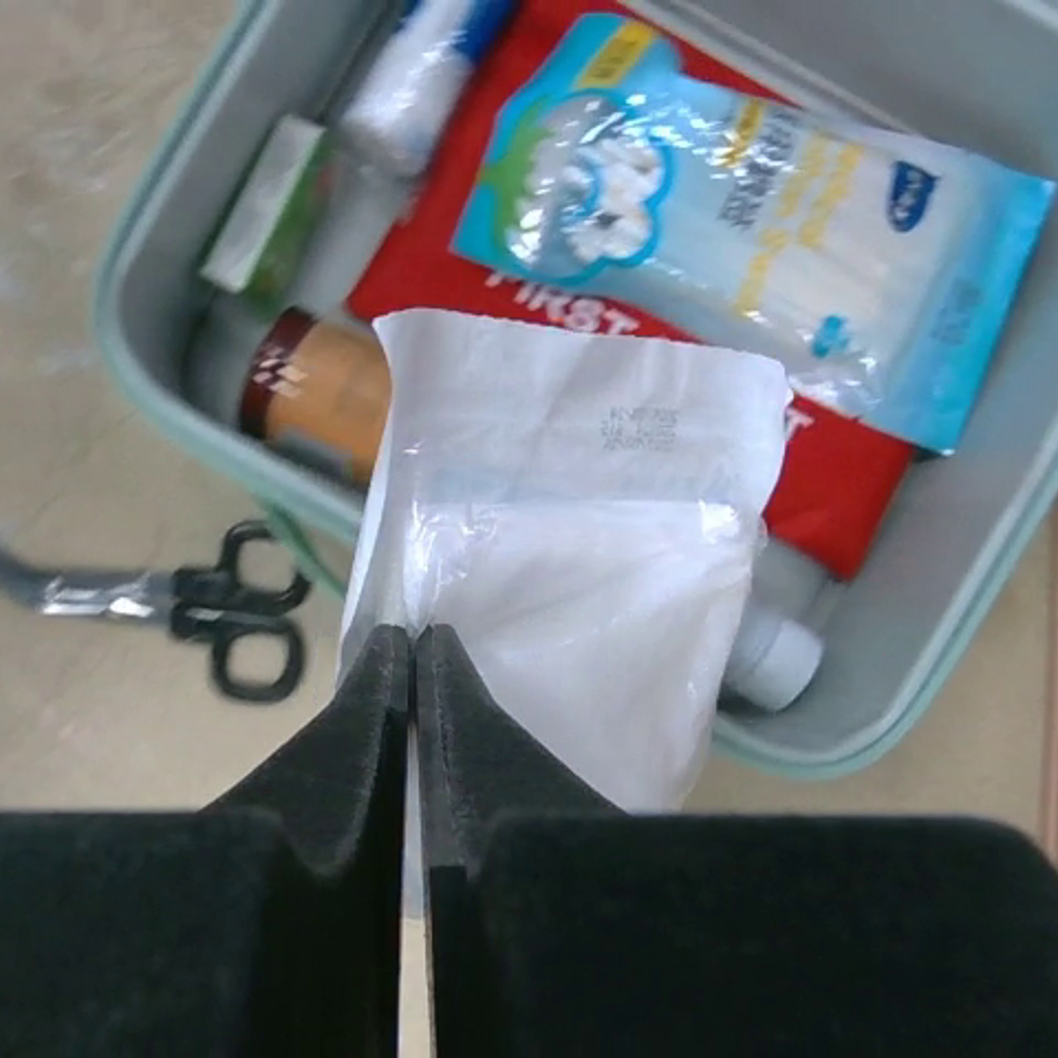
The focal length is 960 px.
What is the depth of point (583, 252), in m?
0.303
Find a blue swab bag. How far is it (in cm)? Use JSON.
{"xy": [750, 221], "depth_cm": 29.9}
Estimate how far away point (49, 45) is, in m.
0.340
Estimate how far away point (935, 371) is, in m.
0.305
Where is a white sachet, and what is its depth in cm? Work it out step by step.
Location: (576, 508)
Edges: (358, 537), (749, 588)
Size in pixels = √((749 - 358)² + (588 - 537)²) = 394 px
Physical size ≈ 7.6 cm
Depth = focal length · physical size / size in pixels = 960 · 7.6 / 394 = 18.5 cm
